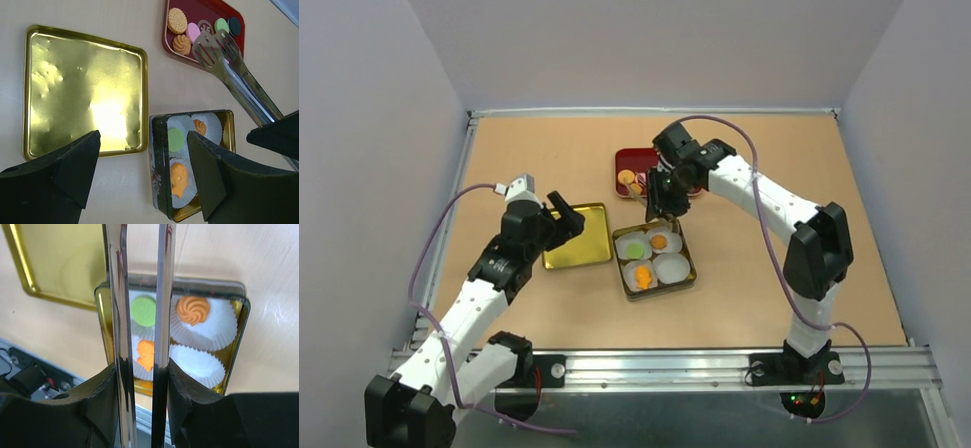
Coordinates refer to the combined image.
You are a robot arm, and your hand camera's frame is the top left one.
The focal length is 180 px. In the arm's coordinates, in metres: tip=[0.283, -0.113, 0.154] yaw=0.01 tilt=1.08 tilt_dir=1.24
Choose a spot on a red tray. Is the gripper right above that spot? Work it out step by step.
Red tray: at (210, 11)
Spot straight below the gripper: (96, 133)
Offset right in the image ≈ 0.243 m
Offset up in the image ≈ 0.271 m
Image right, in the arm's axes = (cos(yaw), sin(yaw)) = (cos(0.01), sin(0.01)) = (1.000, 0.010)
Image up, in the arm's axes = (-sin(yaw), cos(yaw)) = (-0.010, 1.000)
Move = offset right · image right + offset up · image up = 0.243 · (1.000, 0.010) + 0.271 · (-0.010, 1.000) = (0.240, 0.273) m
Goal = tip + move = (0.283, -0.113) + (0.240, 0.273) = (0.523, 0.160) m
Distance to move = √(0.240² + 0.273²) = 0.363 m
Lined up (within 0.02 m)? 0.363 ≥ 0.02, so no
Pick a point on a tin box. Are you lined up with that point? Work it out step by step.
Tin box: at (155, 154)
Spot straight below the gripper: (96, 133)
Offset right in the image ≈ 0.092 m
Offset up in the image ≈ -0.035 m
Image right, in the arm's axes = (cos(yaw), sin(yaw)) = (cos(0.01), sin(0.01)) = (1.000, 0.010)
Image up, in the arm's axes = (-sin(yaw), cos(yaw)) = (-0.010, 1.000)
Move = offset right · image right + offset up · image up = 0.092 · (1.000, 0.010) + (-0.035) · (-0.010, 1.000) = (0.092, -0.034) m
Goal = tip + move = (0.283, -0.113) + (0.092, -0.034) = (0.375, -0.147) m
Distance to move = √(0.092² + (-0.034)²) = 0.098 m
Lined up (within 0.02 m)? 0.098 ≥ 0.02, so no
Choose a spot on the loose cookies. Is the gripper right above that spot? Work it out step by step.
Loose cookies: at (193, 33)
Spot straight below the gripper: (96, 133)
Offset right in the image ≈ 0.183 m
Offset up in the image ≈ 0.199 m
Image right, in the arm's axes = (cos(yaw), sin(yaw)) = (cos(0.01), sin(0.01)) = (1.000, 0.010)
Image up, in the arm's axes = (-sin(yaw), cos(yaw)) = (-0.010, 1.000)
Move = offset right · image right + offset up · image up = 0.183 · (1.000, 0.010) + 0.199 · (-0.010, 1.000) = (0.181, 0.201) m
Goal = tip + move = (0.283, -0.113) + (0.181, 0.201) = (0.464, 0.088) m
Distance to move = √(0.181² + 0.201²) = 0.270 m
Lined up (within 0.02 m)? 0.270 ≥ 0.02, so no
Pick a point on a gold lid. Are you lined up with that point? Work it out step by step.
Gold lid: at (84, 89)
Spot straight below the gripper: (96, 133)
Offset right in the image ≈ -0.018 m
Offset up in the image ≈ 0.064 m
Image right, in the arm's axes = (cos(yaw), sin(yaw)) = (cos(0.01), sin(0.01)) = (1.000, 0.010)
Image up, in the arm's axes = (-sin(yaw), cos(yaw)) = (-0.010, 1.000)
Move = offset right · image right + offset up · image up = -0.018 · (1.000, 0.010) + 0.064 · (-0.010, 1.000) = (-0.019, 0.064) m
Goal = tip + move = (0.283, -0.113) + (-0.019, 0.064) = (0.264, -0.049) m
Distance to move = √((-0.019)² + 0.064²) = 0.067 m
Lined up (within 0.02 m)? 0.067 ≥ 0.02, so no
